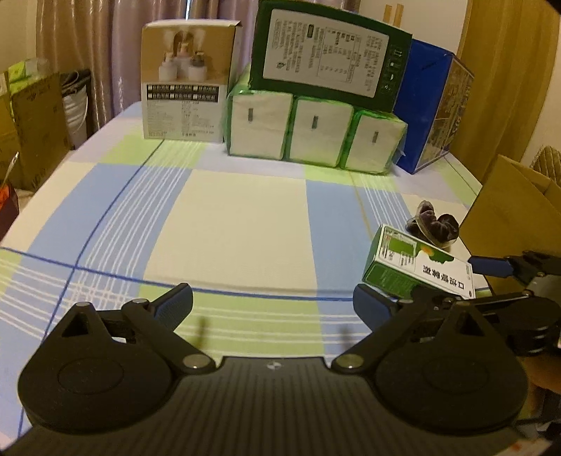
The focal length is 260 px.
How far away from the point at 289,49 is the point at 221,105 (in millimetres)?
124

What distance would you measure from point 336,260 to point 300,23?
0.899ft

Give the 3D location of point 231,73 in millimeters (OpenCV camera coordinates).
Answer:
(-59, -207, 317)

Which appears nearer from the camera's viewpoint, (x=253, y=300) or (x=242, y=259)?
(x=253, y=300)

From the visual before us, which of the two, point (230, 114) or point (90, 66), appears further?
point (90, 66)

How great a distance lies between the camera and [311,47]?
265 mm

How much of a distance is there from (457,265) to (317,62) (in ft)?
0.919

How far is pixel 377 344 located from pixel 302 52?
0.317 m

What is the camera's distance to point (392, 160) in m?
0.365

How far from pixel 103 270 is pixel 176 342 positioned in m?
0.172

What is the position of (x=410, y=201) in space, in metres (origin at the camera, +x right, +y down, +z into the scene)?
(0.196, -0.031, 0.343)

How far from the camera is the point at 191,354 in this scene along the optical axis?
0.063 meters

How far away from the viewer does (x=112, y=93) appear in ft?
3.593

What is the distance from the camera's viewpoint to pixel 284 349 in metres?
0.172

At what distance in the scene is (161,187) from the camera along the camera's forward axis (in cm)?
28.5

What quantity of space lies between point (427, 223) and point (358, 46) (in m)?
0.230

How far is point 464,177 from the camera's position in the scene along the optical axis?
1.524ft

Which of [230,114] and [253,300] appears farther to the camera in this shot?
[230,114]

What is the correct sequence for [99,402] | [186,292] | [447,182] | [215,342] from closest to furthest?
1. [99,402]
2. [186,292]
3. [215,342]
4. [447,182]

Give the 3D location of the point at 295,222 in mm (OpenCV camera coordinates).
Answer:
(22, -1, 274)

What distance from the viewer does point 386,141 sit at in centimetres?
34.5

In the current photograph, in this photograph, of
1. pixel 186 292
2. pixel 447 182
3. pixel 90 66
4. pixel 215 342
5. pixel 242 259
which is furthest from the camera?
pixel 90 66

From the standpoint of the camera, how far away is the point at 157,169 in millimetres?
311
